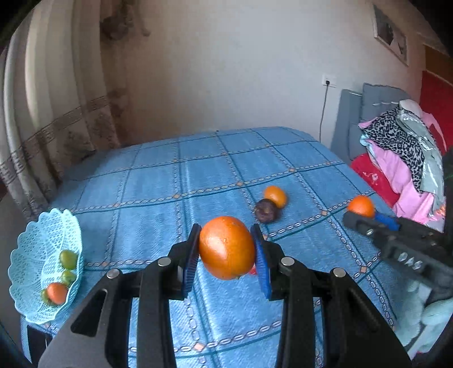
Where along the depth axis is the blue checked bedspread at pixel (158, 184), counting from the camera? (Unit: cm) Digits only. 34.8
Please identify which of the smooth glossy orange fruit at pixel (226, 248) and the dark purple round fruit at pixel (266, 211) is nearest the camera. smooth glossy orange fruit
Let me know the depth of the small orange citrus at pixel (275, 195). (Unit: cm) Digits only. 28.6
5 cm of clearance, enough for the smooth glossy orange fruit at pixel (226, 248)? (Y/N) Y
